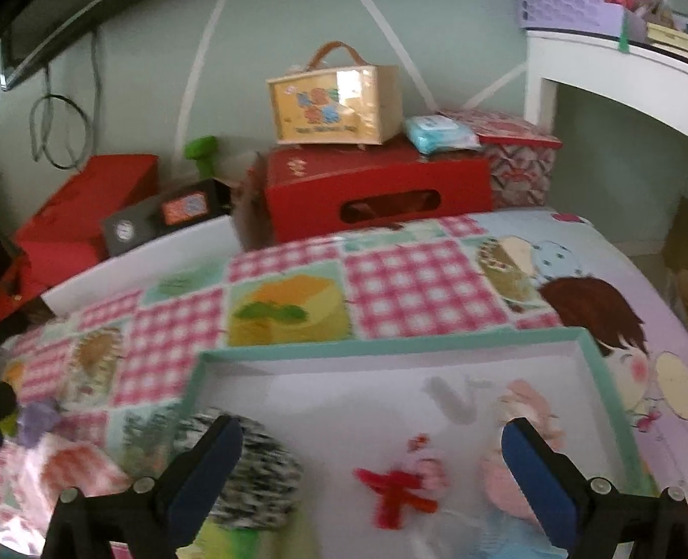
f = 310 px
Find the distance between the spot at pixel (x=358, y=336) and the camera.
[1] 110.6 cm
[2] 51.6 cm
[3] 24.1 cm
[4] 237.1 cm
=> 3
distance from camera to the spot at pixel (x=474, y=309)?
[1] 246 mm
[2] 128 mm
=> 1
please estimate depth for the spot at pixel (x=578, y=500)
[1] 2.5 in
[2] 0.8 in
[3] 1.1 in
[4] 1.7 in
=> 4
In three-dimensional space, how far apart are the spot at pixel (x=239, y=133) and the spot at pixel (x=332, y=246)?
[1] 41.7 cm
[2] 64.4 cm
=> 1
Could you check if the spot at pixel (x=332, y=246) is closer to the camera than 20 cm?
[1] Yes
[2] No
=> 2
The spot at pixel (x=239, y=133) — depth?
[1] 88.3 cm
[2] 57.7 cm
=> 2
